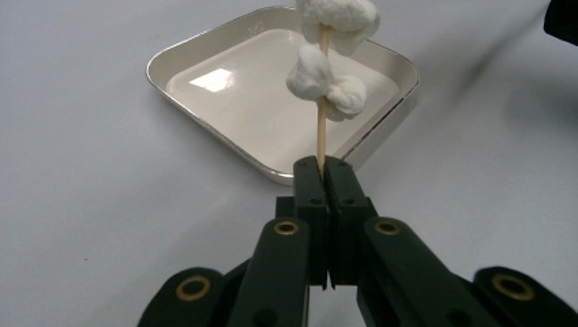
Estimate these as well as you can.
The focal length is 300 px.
How far is the surface at (344, 196) from where the picture was taken?
8.3 cm
Which has the larger distance to the camera, the tray near (164, 61) or the surface at (314, 248)?
the tray near (164, 61)
Say the depth of the surface at (424, 33).
29.0 cm
